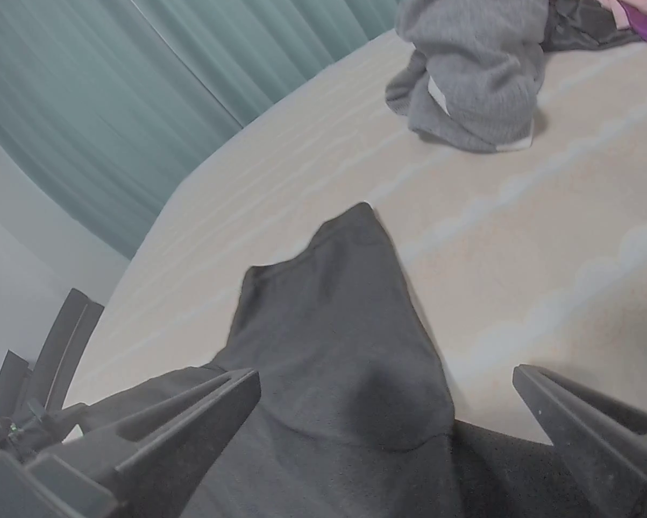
Which of the two, pixel 519,285 or pixel 282,146, is further from the camera? Pixel 282,146
Which object, pixel 446,334 or pixel 200,258, has more distance to the camera? Pixel 200,258
Pixel 282,146 is how far from pixel 200,258? 24.7 centimeters
Measure the straight-line distance from pixel 519,285 to pixel 446,334. 4.3 centimeters
How far from the camera would you say pixel 555,350 is? 8.6 centimeters
